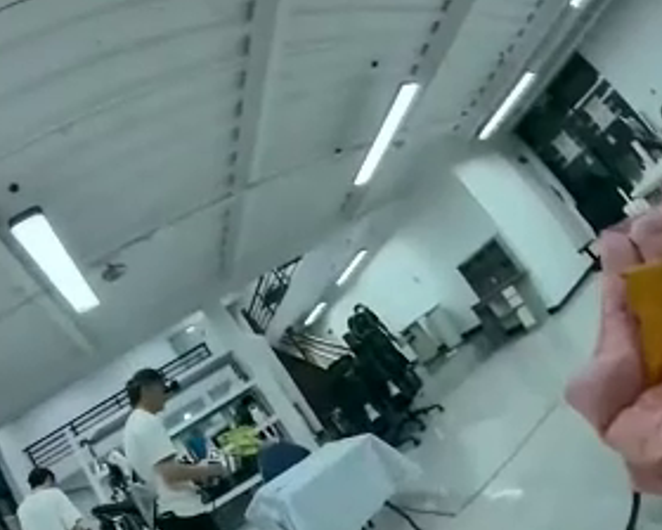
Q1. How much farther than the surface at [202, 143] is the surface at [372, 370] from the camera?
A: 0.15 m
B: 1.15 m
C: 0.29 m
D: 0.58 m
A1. B

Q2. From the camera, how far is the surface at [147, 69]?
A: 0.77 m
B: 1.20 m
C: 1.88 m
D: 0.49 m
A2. C

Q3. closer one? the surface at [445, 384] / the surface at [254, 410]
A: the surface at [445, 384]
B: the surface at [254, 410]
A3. B

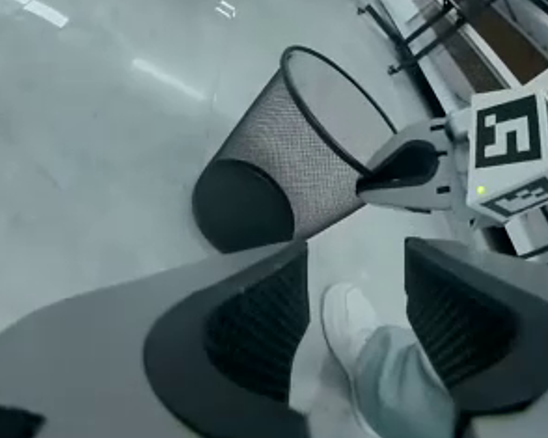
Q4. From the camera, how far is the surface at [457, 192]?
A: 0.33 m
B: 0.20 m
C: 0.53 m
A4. B

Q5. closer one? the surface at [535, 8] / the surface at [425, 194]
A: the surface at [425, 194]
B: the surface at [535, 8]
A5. A

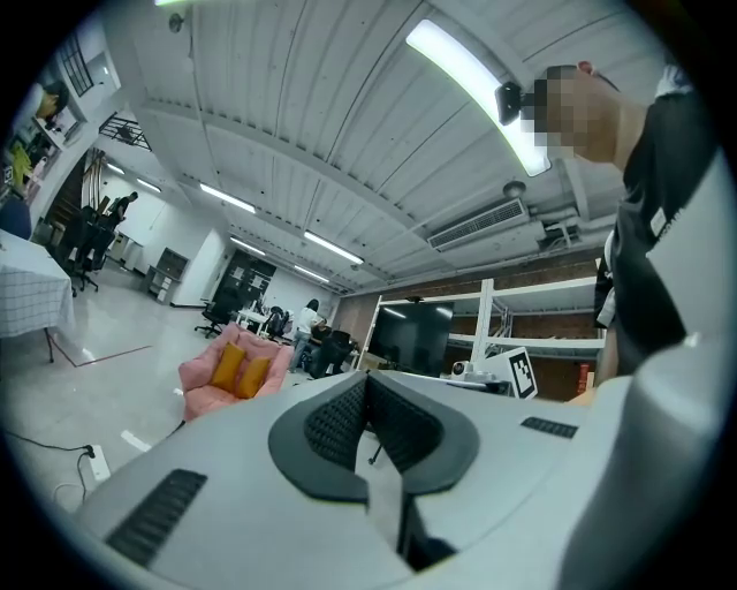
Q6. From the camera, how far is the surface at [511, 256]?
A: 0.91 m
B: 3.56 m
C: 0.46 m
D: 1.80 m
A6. D

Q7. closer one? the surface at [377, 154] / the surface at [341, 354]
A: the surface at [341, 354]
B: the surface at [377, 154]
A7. B

